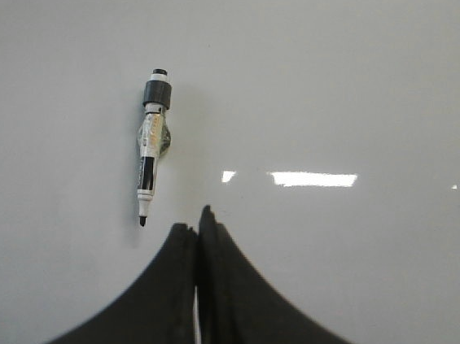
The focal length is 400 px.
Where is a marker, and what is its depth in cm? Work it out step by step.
Position in the image: (152, 146)
Opposite edges: (153, 196), (155, 69)
Size in the image = √((155 - 153)² + (196 - 69)²) = 127 px
Actual size ≈ 11.3 cm
Distance = focal length × actual size / size in the image = 400 × 11.3 / 127 = 35.6 cm
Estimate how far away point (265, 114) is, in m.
0.376
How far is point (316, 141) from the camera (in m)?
0.372
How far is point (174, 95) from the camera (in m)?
0.378
